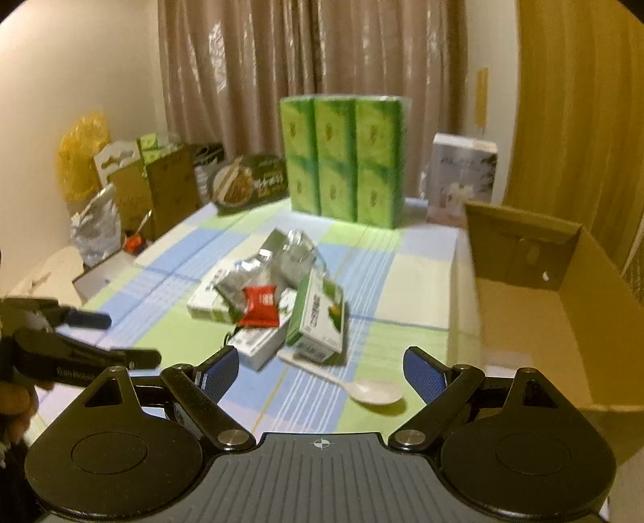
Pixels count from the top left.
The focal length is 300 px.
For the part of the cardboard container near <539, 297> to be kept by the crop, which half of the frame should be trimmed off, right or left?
left
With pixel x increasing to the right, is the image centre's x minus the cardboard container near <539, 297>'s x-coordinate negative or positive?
negative
